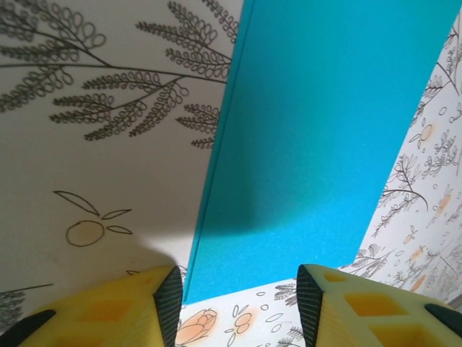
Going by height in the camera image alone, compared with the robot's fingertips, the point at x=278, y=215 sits higher.
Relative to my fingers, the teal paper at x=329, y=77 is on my right.
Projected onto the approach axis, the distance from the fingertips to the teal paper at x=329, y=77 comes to 27mm.
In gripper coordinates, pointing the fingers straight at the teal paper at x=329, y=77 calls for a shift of 29mm right and 60mm up.
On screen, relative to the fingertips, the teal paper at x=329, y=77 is higher.
